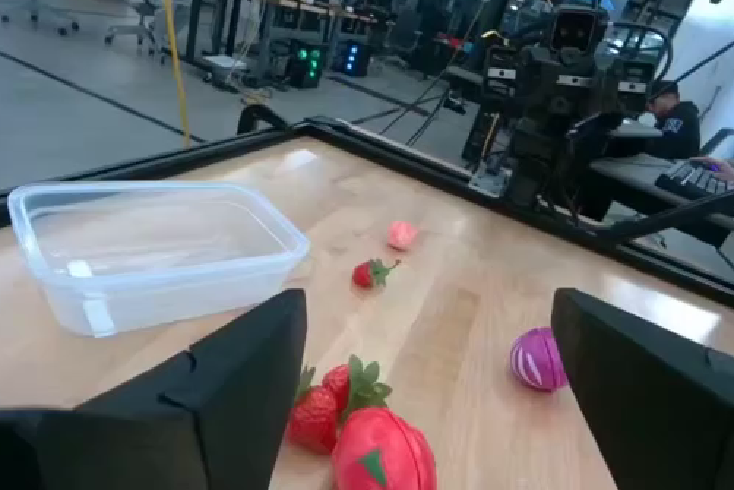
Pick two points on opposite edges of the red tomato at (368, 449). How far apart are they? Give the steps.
True size ≈ 4.6 cm
Edge pixels: (335, 449), (430, 449)
Size in pixels = 430 - 335 = 95 px
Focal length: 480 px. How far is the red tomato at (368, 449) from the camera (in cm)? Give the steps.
Distance = focal length · true size / size in pixels = 480 · 4.6 / 95 = 23.2 cm
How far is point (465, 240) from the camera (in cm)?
57.7
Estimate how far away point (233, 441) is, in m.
0.068
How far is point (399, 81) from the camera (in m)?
4.609
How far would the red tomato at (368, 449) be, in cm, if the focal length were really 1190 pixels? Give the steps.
Distance = focal length · true size / size in pixels = 1190 · 4.6 / 95 = 57.6 cm
